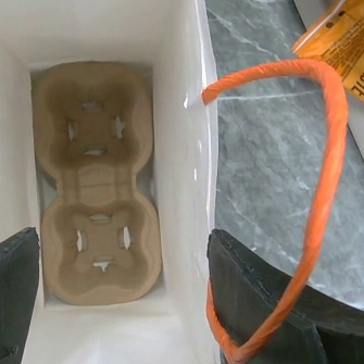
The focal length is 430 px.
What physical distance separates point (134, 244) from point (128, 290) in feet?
0.150

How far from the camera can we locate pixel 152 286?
389 mm

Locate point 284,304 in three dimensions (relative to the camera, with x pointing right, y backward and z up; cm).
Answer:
(1.9, -8.4, -2.3)

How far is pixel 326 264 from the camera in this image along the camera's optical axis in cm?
46.2

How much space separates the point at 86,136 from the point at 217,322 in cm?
30.4

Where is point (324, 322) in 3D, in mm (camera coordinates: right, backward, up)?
(24, -74, -24)

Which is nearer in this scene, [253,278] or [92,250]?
[253,278]

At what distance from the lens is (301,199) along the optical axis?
0.456 m

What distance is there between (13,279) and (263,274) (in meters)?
0.067

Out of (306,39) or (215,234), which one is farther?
(306,39)

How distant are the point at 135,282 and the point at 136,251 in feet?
0.101

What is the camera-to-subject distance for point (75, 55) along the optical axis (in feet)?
1.161

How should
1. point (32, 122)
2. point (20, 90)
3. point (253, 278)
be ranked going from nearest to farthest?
point (253, 278) → point (20, 90) → point (32, 122)

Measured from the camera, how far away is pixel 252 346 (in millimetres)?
92

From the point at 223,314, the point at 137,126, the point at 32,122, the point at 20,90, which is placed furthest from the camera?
the point at 137,126

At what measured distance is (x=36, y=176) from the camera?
1.227 feet

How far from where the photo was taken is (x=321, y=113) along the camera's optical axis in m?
0.460

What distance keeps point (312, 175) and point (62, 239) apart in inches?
10.30

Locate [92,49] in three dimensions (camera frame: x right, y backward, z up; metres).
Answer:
(-0.073, -0.342, 0.107)

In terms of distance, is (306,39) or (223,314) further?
(306,39)

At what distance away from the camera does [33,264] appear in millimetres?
137

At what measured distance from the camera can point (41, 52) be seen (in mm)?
333

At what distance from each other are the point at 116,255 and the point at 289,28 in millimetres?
291
